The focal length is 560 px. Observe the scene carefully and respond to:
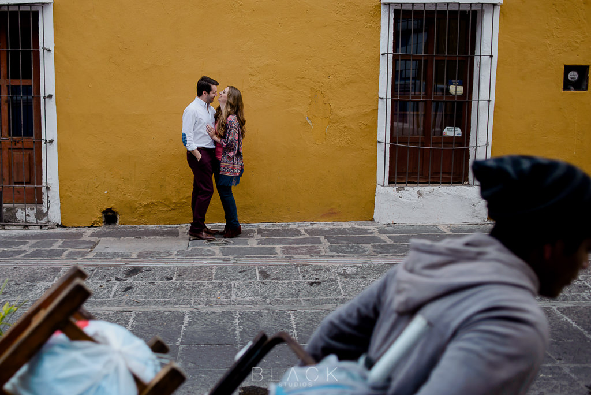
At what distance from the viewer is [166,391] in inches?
59.5

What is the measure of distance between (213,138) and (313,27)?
1.97m

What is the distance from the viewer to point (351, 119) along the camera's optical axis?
7.15m

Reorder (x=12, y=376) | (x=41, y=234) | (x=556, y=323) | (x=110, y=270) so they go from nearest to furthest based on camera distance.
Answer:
(x=12, y=376) → (x=556, y=323) → (x=110, y=270) → (x=41, y=234)

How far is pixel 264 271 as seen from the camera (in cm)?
518

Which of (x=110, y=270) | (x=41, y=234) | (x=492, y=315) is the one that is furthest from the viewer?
(x=41, y=234)

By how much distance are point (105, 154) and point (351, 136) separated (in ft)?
10.1

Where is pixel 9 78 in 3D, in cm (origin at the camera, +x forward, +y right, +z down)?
(675, -343, -142)

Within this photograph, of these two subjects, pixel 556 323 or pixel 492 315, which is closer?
pixel 492 315

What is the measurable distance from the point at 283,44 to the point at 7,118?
3.52 m

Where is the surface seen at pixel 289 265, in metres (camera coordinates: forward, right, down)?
(5.35, -0.06, 0.65)

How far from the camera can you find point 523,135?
7.25 meters

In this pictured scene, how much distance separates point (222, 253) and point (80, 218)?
2.31 metres

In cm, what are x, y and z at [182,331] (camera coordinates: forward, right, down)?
(405, -82, 96)

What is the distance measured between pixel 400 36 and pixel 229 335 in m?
4.56

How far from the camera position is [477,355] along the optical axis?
3.68 ft

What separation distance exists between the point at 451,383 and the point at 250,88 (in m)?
6.18

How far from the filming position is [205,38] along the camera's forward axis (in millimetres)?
6859

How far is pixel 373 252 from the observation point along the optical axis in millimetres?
5832

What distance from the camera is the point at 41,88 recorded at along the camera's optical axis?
6.77 m

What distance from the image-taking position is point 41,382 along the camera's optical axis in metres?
1.41

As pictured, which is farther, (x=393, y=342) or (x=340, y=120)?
(x=340, y=120)
